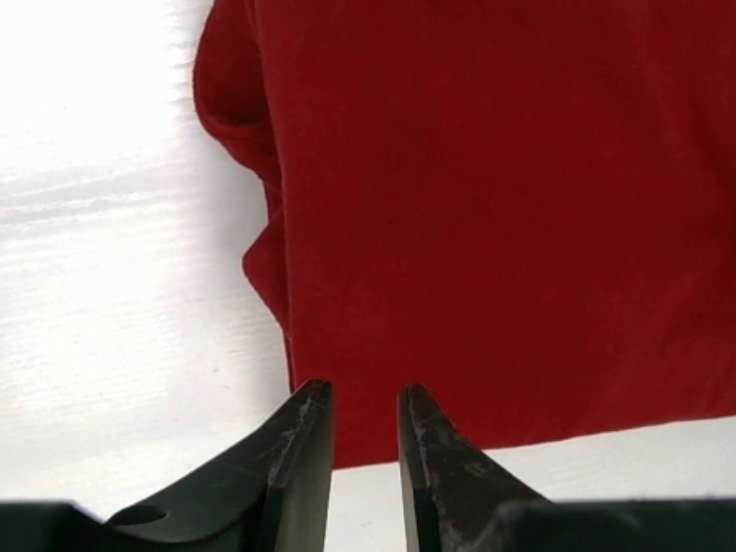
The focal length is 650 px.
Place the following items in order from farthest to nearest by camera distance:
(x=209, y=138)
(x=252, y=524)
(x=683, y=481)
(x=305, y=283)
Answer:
(x=683, y=481), (x=209, y=138), (x=305, y=283), (x=252, y=524)

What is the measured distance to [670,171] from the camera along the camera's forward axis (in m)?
0.22

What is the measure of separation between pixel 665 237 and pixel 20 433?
25.7cm

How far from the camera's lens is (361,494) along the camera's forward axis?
0.29 m

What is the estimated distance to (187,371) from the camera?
0.26 m

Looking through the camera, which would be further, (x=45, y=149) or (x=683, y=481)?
(x=683, y=481)

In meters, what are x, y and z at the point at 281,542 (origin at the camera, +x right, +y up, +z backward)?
(-0.012, -0.038, -0.090)

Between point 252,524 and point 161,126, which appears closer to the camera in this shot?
point 252,524

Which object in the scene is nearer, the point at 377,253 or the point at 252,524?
the point at 252,524

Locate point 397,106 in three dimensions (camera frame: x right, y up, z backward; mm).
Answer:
(9, 52, -204)

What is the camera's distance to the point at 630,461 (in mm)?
312

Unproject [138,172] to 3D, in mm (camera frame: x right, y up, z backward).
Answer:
(-81, 36, -233)

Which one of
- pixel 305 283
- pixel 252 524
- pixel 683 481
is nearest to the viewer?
pixel 252 524

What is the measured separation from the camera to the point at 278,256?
0.733 ft

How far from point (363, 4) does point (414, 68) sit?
0.93 inches

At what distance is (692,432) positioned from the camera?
313mm

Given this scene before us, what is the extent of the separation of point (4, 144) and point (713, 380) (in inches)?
11.04

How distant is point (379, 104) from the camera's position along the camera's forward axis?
0.20 m

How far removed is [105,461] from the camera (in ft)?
0.87

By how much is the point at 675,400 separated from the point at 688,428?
0.216 feet

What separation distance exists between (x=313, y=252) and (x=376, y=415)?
0.217 ft

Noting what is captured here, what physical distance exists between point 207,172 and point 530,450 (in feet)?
0.62

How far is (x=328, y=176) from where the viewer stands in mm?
205
